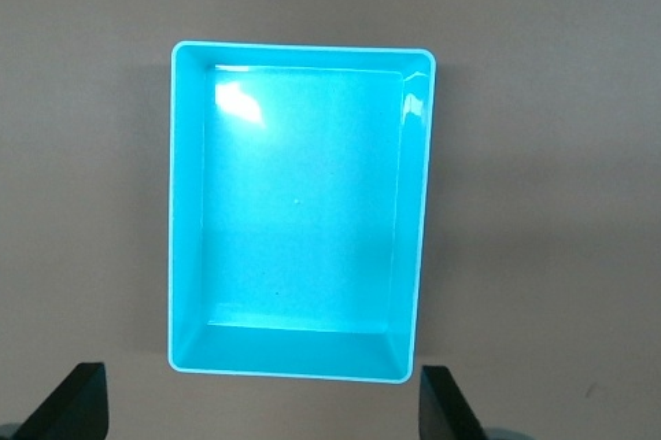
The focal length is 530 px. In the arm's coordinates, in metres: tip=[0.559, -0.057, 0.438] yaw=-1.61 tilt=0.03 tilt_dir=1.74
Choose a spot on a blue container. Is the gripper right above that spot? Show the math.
Blue container: at (299, 222)
Where the gripper would land: (298, 213)
Error right in the picture ≈ 0.001 m
Error up in the picture ≈ -0.010 m
Picture right, in the arm's axes = (cos(yaw), sin(yaw)) = (cos(-1.61), sin(-1.61)) = (-0.039, -0.999)
Picture up, in the arm's axes = (-sin(yaw), cos(yaw)) = (0.999, -0.039)
Move = error right × picture right + error up × picture up = 0.001 × (-0.039, -0.999) + (-0.010) × (0.999, -0.039) = (-0.010, -0.001) m
Target = tip + move = (0.559, -0.057) + (-0.010, -0.001) = (0.549, -0.058) m
Distance to move = √((-0.010)² + (-0.001)²) = 0.010 m
Lined up (within 0.02 m)? 0.010 < 0.02, so yes
